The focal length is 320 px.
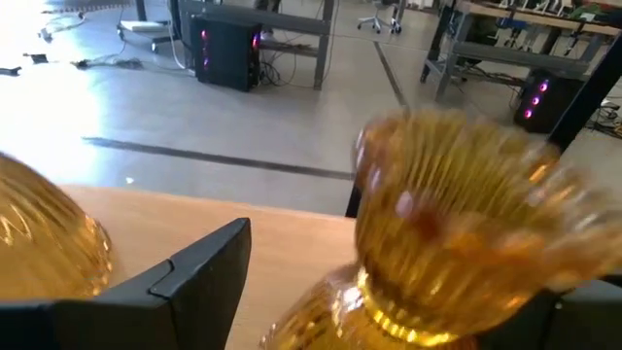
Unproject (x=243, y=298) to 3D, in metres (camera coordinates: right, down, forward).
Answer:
(-0.029, 0.049, 0.124)

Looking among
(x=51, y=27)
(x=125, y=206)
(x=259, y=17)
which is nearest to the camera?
(x=125, y=206)

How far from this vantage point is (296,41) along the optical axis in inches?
117.82

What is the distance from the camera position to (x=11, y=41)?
249.5 centimetres

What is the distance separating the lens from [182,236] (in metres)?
0.143

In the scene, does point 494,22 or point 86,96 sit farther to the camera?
point 494,22

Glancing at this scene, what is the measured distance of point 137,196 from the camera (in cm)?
15.7

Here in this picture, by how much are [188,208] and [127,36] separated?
3.601m

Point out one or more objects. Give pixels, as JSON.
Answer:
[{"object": "amber candle stick holder", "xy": [457, 242]}]

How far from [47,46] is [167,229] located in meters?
3.401

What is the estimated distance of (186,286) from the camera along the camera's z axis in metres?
0.062

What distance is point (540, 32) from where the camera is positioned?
116.21 inches

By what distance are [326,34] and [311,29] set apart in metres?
0.133

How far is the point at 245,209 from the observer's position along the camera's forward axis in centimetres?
16.3

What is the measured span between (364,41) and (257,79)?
220.6 cm

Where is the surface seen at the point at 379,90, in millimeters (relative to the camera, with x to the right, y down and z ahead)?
(585, -803, 2978)

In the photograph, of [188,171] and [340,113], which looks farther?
[340,113]

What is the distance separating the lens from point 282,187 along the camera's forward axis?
1.610 meters
